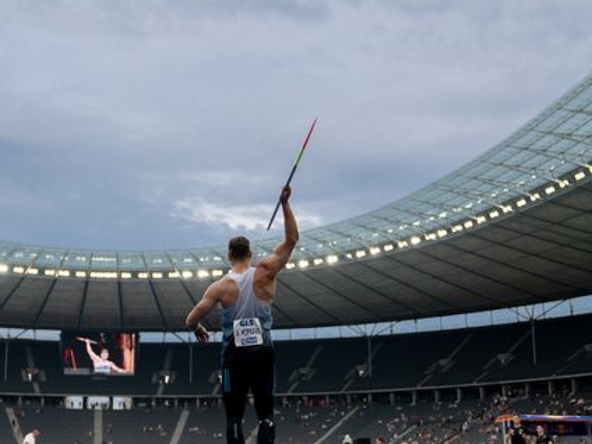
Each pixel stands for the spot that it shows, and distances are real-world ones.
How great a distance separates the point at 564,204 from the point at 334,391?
33000 mm

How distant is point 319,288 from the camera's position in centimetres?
6335

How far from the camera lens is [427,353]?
2806 inches

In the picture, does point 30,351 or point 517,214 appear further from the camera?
point 30,351

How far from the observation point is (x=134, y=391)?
7262cm

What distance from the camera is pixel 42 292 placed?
211ft

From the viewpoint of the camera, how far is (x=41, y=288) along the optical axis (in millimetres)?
63552

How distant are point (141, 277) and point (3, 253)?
32.4 ft

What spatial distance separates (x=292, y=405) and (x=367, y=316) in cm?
1039

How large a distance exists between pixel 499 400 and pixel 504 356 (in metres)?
3.74

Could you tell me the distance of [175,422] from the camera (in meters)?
71.2

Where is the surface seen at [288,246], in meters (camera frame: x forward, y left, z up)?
(6.99, 0.06, -0.20)

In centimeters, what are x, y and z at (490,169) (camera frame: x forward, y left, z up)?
(4406, -998, 268)

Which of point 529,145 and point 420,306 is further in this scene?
point 420,306

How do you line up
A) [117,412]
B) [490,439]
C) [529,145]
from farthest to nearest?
[117,412], [490,439], [529,145]

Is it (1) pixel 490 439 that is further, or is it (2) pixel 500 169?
(1) pixel 490 439

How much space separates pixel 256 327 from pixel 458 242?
45.9 metres

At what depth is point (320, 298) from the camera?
6577 cm

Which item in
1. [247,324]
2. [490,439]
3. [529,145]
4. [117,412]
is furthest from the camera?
[117,412]

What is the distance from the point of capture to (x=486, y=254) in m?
53.8

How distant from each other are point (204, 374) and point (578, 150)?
44.3 meters

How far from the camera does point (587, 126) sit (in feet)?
126

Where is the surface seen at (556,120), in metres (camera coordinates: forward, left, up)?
(38.55, -11.63, 4.52)
